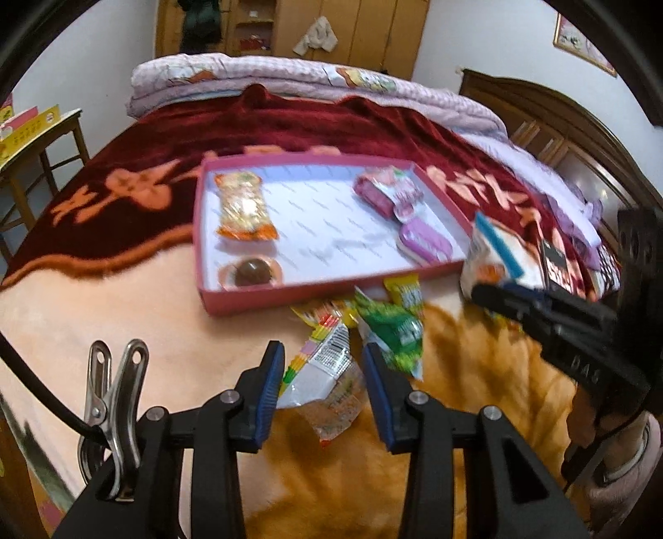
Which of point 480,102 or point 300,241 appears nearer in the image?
point 300,241

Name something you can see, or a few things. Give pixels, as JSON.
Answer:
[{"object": "clear candy pack", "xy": [327, 382]}]

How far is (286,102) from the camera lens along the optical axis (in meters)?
0.622

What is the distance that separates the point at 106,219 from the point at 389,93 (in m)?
1.156

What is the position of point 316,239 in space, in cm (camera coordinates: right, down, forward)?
(-0.3, -4.0, 22.9)

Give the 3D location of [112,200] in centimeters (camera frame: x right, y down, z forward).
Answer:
(-24.5, -9.8, 21.2)

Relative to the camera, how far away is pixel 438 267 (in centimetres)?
20.9

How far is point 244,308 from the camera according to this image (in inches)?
6.66

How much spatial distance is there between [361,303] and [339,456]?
0.097 metres

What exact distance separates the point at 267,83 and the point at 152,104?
18.29 inches

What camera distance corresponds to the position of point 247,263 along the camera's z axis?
0.601 feet

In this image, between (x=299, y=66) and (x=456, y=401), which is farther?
(x=299, y=66)

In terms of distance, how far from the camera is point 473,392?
0.547 ft

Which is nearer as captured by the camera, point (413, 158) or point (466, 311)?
point (466, 311)

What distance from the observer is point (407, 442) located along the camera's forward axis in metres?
0.064

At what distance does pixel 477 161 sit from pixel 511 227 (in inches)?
14.36

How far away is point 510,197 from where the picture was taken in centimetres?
44.9

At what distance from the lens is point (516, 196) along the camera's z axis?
0.442 m
